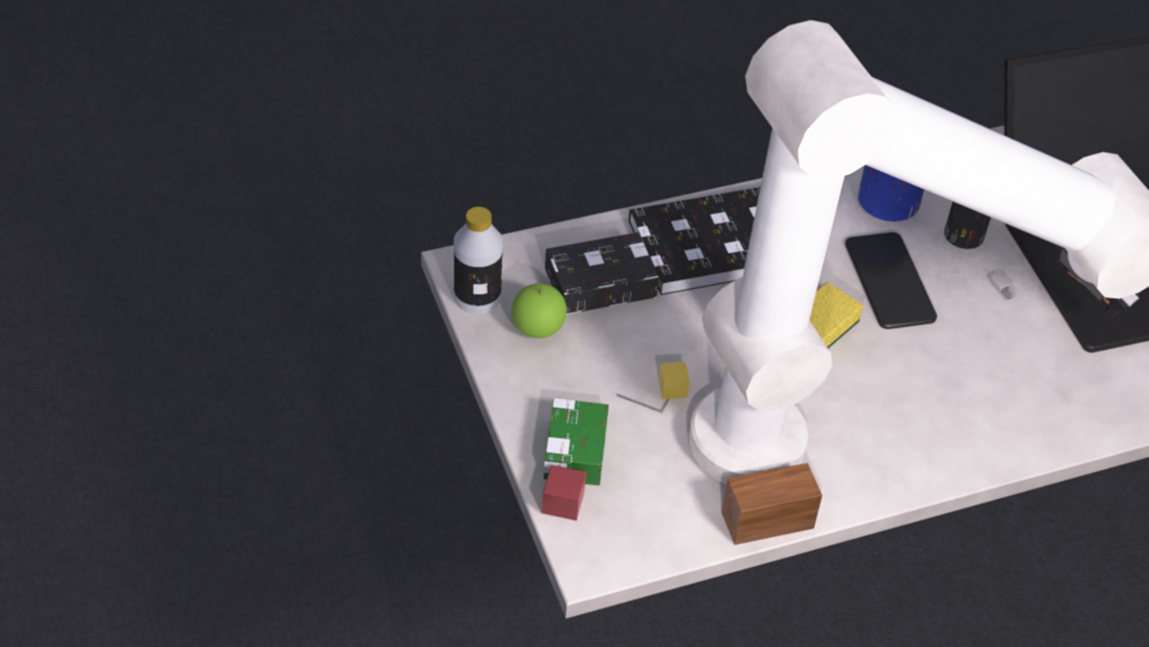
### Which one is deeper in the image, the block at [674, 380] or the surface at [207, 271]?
the surface at [207, 271]

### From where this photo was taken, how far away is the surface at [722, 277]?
2.35 metres

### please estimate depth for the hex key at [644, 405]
2.21 metres

